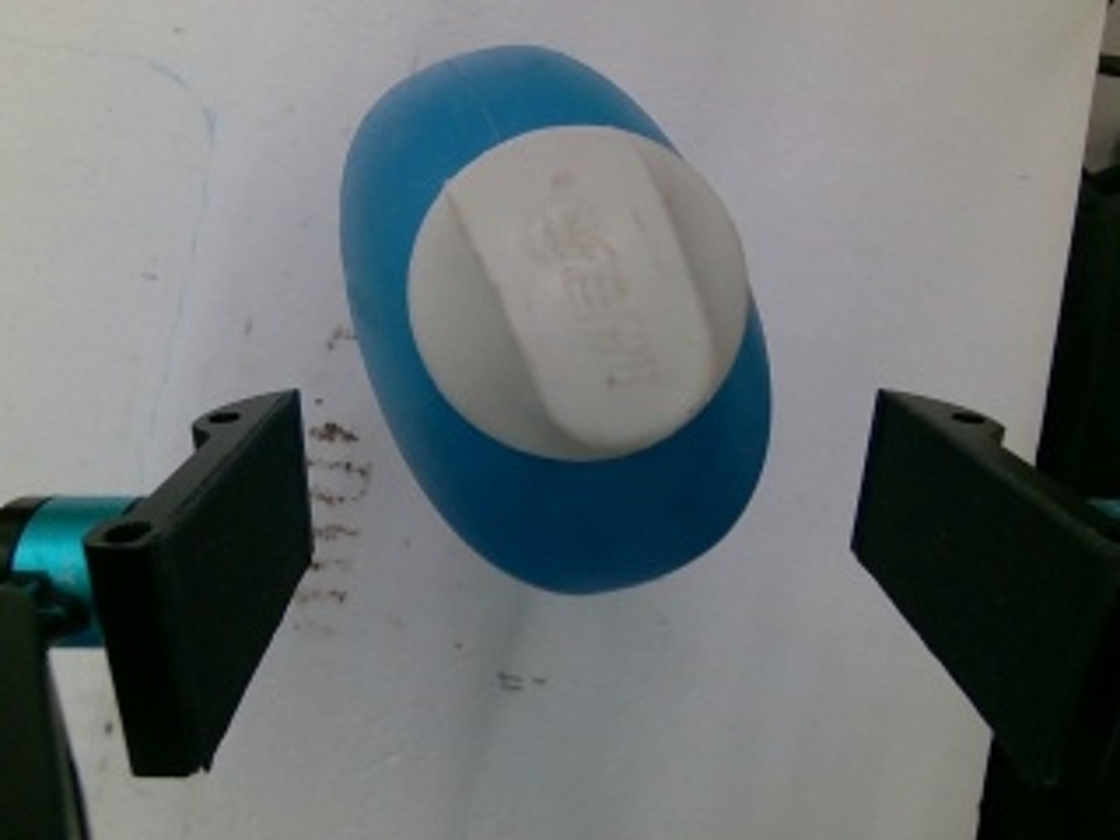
- the white cap width across (centimetres): 3
- the white cap distance from viewpoint (centimetres): 7
